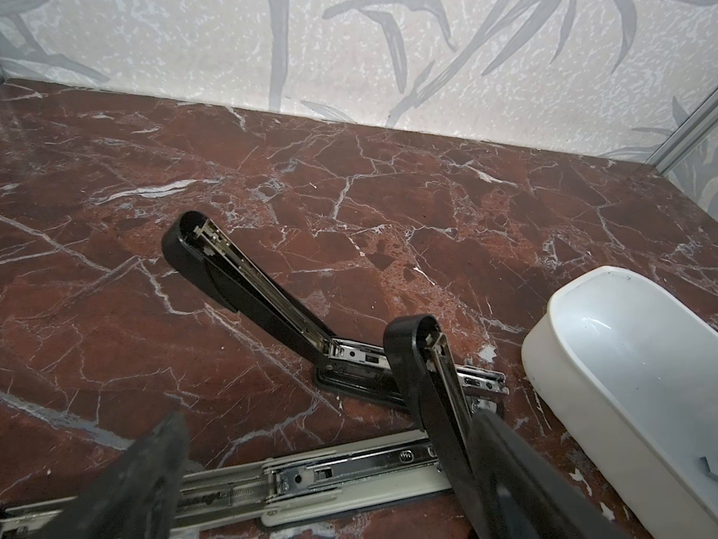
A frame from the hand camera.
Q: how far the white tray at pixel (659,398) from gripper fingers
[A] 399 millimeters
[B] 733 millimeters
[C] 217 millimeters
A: A
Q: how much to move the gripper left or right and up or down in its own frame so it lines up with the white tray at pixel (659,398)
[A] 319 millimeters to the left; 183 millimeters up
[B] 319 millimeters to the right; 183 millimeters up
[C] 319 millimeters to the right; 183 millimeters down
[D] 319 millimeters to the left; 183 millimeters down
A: C
